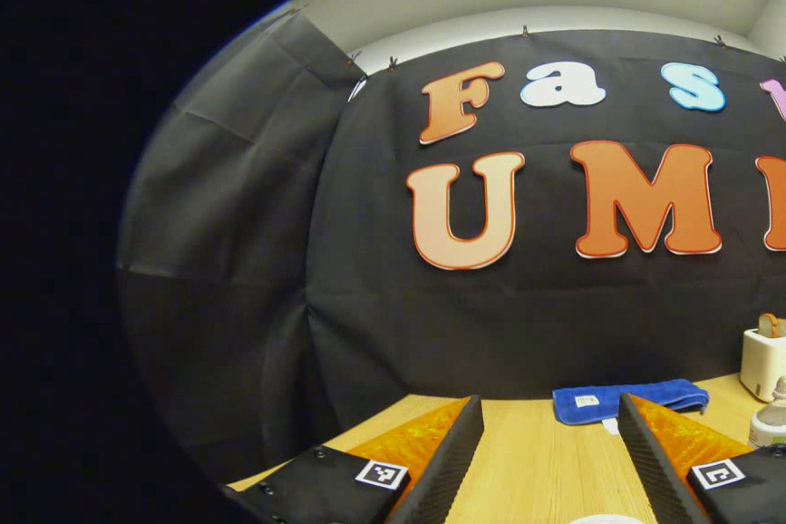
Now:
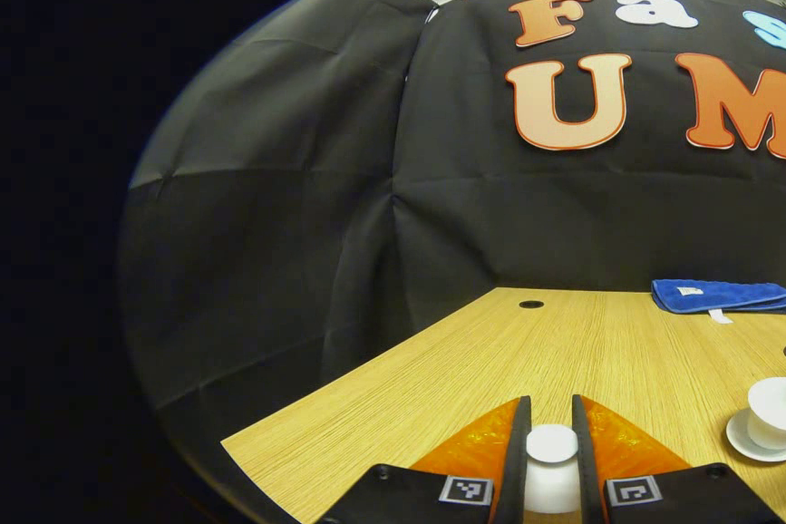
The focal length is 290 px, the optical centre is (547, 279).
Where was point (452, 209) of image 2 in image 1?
[361, 322]
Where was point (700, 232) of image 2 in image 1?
[595, 341]
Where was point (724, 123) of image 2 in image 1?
[617, 226]
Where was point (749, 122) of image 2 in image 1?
[645, 220]
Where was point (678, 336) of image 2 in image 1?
[560, 452]
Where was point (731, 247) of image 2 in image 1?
[630, 350]
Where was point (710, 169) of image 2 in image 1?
[602, 278]
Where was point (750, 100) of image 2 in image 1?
[648, 191]
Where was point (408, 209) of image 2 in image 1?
[322, 321]
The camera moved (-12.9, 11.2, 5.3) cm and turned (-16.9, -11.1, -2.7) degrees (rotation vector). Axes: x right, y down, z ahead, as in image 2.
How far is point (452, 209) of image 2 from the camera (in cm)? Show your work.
Match in image 1: (361, 322)
Lens distortion: too large to triangulate
Estimated depth ≈ 75.0 cm
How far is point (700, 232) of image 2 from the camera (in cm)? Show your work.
Match in image 1: (595, 341)
Lens distortion: too large to triangulate
Estimated depth ≈ 66.0 cm
